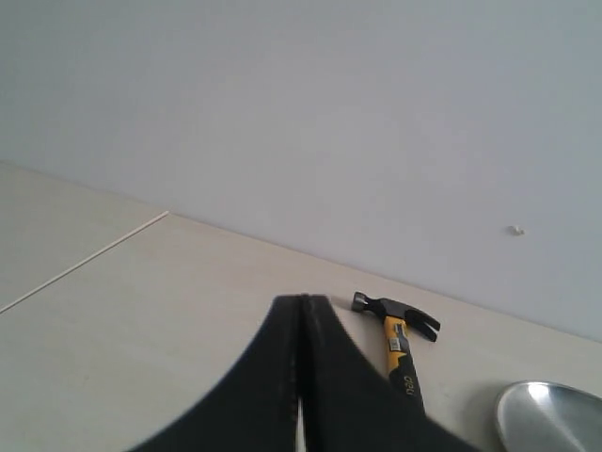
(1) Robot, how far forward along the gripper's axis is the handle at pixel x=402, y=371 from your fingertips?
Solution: Roughly 27.6 cm
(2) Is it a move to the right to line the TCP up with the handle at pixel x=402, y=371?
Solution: Yes
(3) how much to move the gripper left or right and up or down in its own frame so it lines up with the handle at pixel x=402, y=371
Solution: Right: 10.1 cm and down: 24.6 cm
